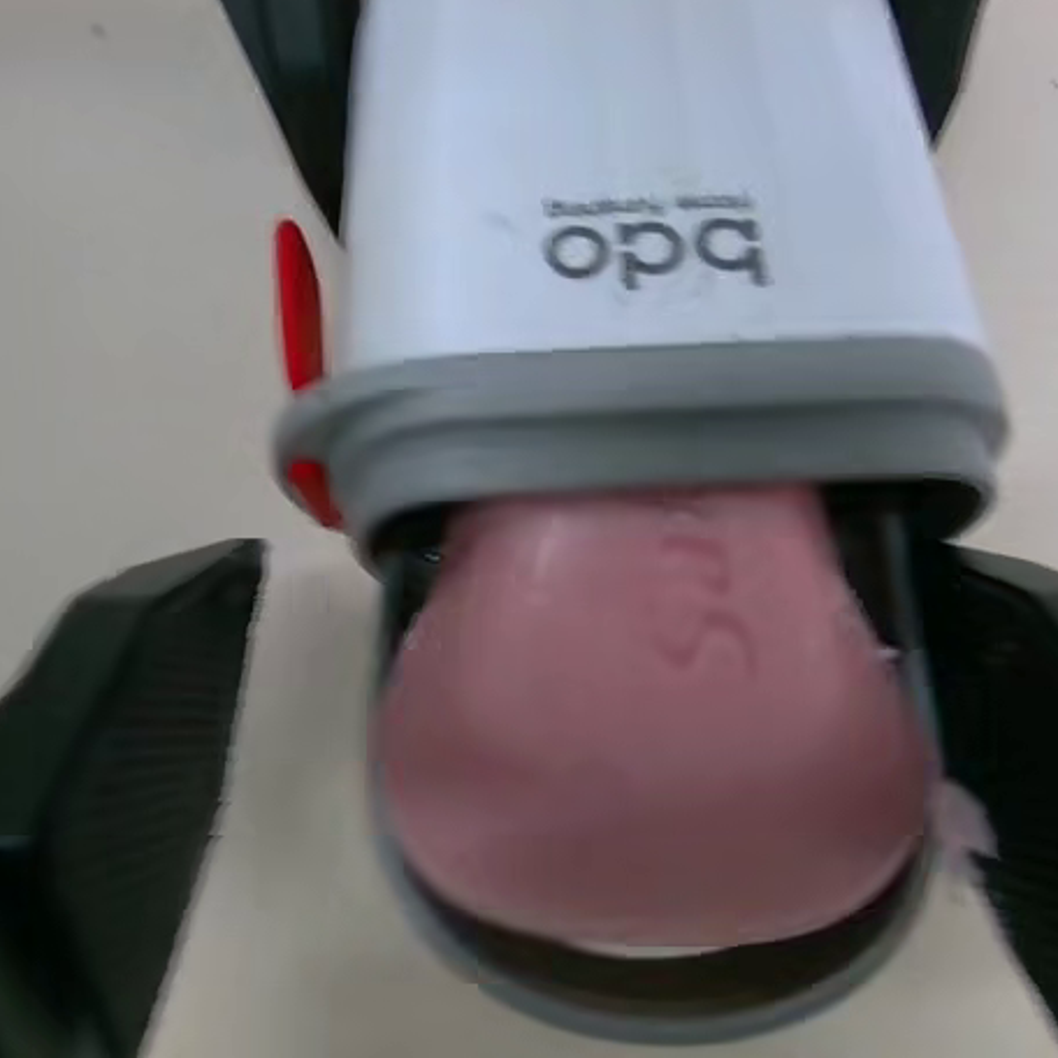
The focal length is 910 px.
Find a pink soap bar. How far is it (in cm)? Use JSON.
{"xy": [653, 664], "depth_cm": 6.7}
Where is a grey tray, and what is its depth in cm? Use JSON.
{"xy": [664, 1003], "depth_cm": 7.8}
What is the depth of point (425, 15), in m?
0.088
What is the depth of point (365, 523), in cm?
7.7
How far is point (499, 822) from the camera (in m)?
0.071
